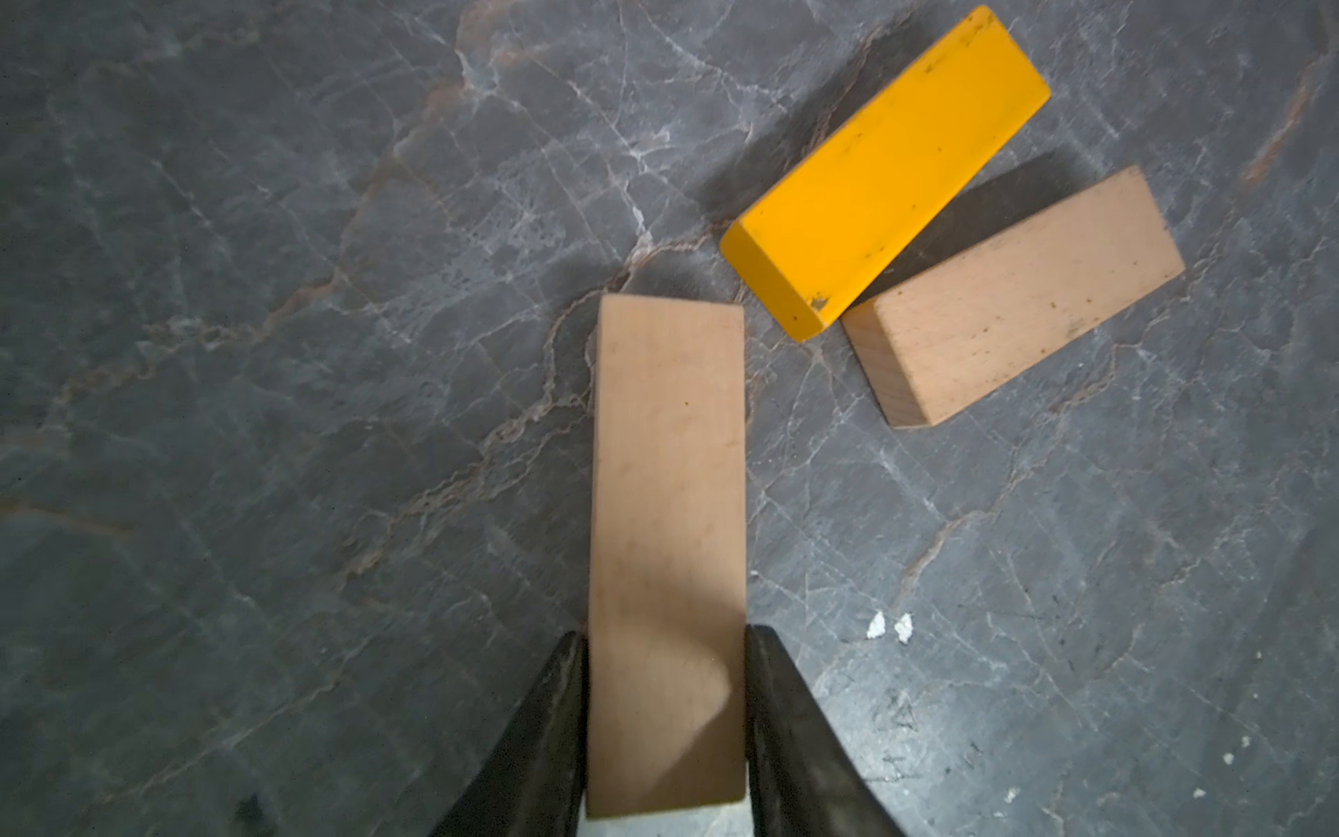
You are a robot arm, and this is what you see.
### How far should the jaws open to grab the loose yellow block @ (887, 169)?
about 28 mm

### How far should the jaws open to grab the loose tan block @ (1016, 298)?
about 28 mm

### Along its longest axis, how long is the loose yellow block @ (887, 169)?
about 88 mm

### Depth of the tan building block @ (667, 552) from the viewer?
about 84 mm

